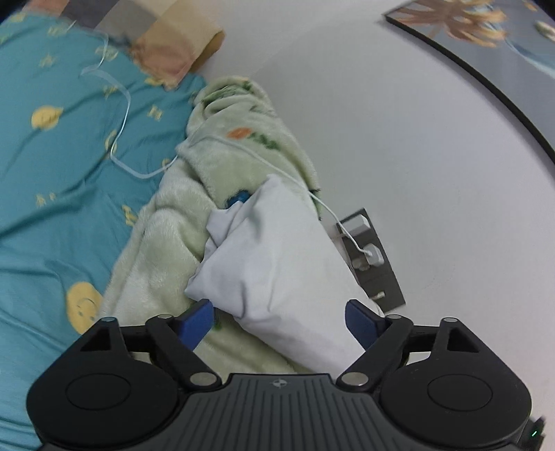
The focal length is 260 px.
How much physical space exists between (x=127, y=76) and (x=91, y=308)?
595 mm

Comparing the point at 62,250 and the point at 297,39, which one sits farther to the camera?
the point at 297,39

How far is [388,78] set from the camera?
2.228 feet

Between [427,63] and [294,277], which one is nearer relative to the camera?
[294,277]

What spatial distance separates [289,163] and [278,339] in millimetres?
278

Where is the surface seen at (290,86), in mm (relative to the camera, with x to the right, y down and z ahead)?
(43, -652, 956)

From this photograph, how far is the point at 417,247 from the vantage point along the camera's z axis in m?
0.536

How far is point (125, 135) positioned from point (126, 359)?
0.524m

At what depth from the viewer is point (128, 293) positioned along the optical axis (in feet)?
0.751

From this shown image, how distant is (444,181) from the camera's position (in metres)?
0.524

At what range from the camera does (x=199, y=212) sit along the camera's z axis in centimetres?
30.2

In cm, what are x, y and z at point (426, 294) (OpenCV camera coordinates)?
(31.8, 11.3, 49.8)

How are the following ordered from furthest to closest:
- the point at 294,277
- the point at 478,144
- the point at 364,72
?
the point at 364,72 → the point at 478,144 → the point at 294,277

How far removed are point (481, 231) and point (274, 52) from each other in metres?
1.215

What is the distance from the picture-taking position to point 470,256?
1.496ft

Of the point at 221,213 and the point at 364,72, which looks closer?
the point at 221,213

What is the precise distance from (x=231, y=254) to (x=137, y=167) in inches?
13.13

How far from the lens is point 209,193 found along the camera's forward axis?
0.339 metres

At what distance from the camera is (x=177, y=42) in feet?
2.172

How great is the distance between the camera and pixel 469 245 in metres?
0.461

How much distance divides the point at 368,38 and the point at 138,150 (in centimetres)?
95.2

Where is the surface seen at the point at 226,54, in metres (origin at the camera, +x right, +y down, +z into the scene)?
(-0.264, -0.911, 1.002)

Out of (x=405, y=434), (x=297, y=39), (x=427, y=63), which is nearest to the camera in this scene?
(x=405, y=434)
